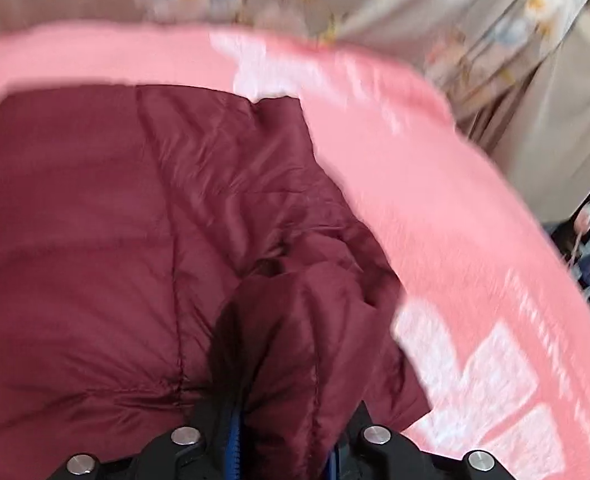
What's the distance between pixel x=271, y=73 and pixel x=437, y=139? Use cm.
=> Approximately 35.4 centimeters.
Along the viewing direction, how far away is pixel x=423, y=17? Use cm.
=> 62.8 centimeters.
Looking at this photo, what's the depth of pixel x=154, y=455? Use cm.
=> I'd say 6.0 centimeters.
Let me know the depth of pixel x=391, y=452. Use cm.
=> It's about 6.4 centimeters away.
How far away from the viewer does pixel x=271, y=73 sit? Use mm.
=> About 534 millimeters from the camera.
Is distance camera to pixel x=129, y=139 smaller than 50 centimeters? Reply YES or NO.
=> YES
